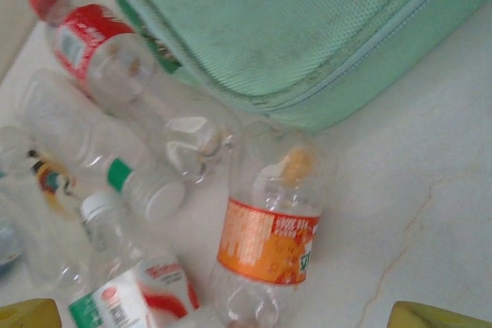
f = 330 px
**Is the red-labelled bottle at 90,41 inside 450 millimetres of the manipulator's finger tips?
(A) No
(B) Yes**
B

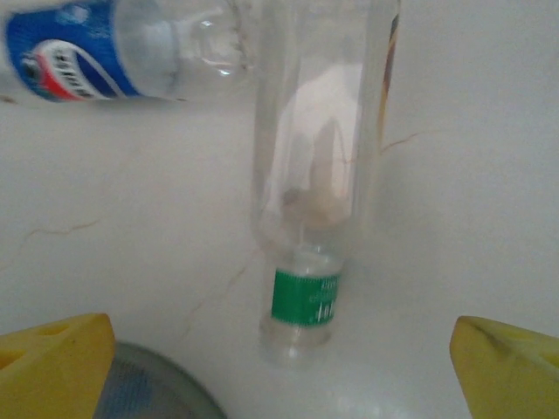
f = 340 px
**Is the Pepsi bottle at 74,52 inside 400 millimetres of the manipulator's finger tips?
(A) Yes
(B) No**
A

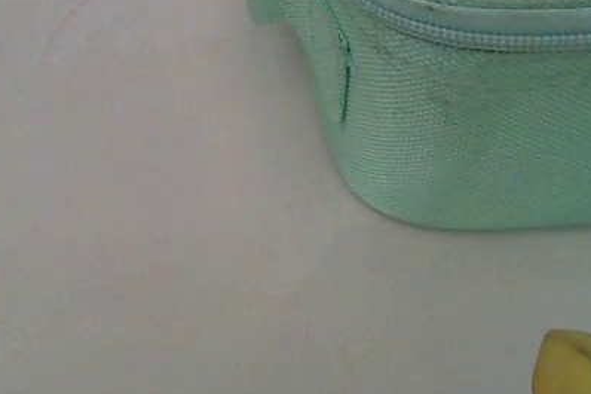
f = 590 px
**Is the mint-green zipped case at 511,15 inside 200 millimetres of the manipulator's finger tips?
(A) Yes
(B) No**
A

